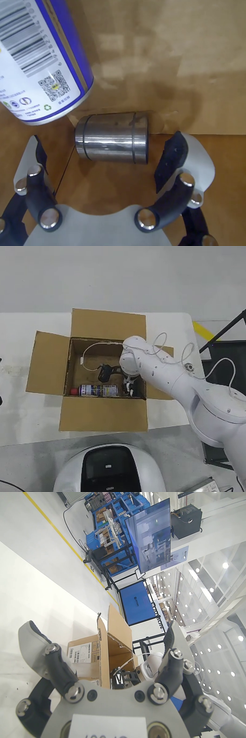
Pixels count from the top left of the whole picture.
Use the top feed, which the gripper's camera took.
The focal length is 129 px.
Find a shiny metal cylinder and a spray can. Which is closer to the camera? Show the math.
Shiny metal cylinder: pixel (111, 144), depth ≈ 12.5 cm
Spray can: pixel (15, 52), depth ≈ 5.1 cm
Comparison: 5.1 < 12.5
Closer to the camera: spray can
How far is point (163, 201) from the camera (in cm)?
6.4
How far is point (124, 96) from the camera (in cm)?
12.4
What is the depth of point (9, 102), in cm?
6.8
